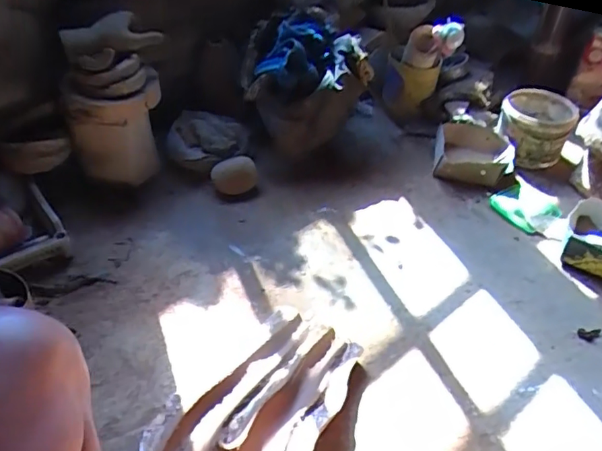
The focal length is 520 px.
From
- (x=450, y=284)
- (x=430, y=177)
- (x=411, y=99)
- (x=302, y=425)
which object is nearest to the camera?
(x=302, y=425)

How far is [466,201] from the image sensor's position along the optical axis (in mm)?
1221

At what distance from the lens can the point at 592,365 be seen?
89.4 centimetres

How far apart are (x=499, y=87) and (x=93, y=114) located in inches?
44.74

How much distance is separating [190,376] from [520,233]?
2.485ft

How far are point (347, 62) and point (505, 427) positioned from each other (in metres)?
0.80

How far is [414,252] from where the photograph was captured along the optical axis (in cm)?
109.7

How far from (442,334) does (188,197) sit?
0.66 m

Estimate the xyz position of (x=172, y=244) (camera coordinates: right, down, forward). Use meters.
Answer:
(-0.279, 0.041, 1.119)

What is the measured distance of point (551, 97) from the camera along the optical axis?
51.43 inches

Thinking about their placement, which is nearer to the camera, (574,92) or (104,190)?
(104,190)

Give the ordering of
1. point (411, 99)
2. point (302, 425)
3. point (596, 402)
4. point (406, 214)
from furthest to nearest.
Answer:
point (411, 99) → point (406, 214) → point (596, 402) → point (302, 425)

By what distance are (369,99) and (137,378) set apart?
3.233ft

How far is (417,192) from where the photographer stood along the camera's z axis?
1252 mm

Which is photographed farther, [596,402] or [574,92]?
[574,92]

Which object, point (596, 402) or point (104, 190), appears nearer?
point (596, 402)

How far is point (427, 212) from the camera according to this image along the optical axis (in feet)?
3.90

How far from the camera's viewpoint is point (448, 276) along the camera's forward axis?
104.3 centimetres

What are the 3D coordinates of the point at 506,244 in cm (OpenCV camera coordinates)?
(44.3, 4.1, 111.6)

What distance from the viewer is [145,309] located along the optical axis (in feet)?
3.21

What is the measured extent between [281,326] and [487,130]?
0.83 meters

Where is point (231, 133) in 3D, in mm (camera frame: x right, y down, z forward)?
(-161, -215, 1210)

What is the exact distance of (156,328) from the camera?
0.93 metres
